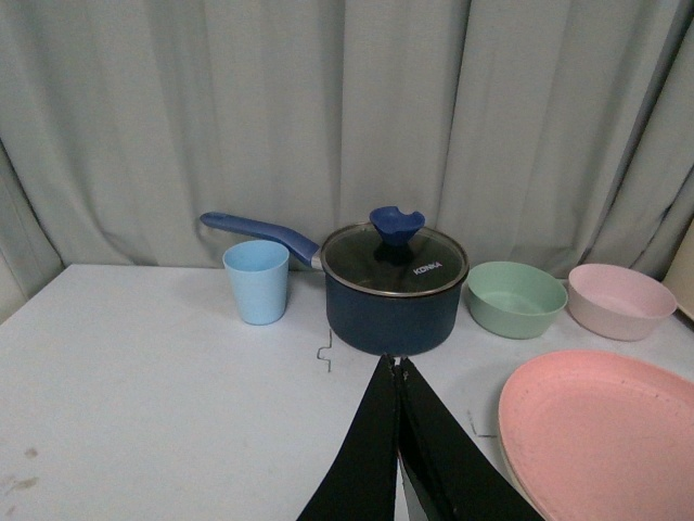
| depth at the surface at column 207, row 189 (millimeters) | 559 |
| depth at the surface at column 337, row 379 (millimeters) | 462 |
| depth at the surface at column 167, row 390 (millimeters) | 445 |
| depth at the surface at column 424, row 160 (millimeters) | 517 |
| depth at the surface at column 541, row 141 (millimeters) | 515 |
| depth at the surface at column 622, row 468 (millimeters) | 364 |
